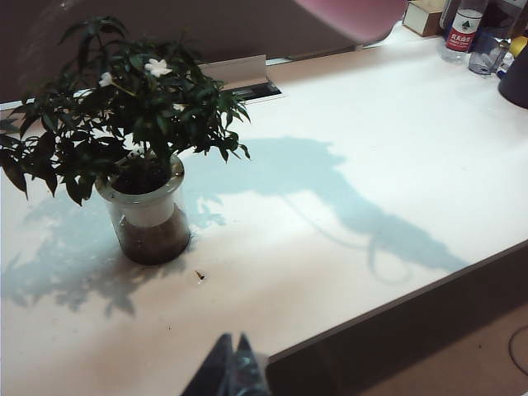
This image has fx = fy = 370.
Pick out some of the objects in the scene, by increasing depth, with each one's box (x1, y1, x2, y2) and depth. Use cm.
- green potted plant: [0, 16, 249, 265]; 37.8 cm
- plastic water bottle: [441, 0, 488, 63]; 98.8 cm
- clear glass cup: [469, 29, 509, 75]; 101.8 cm

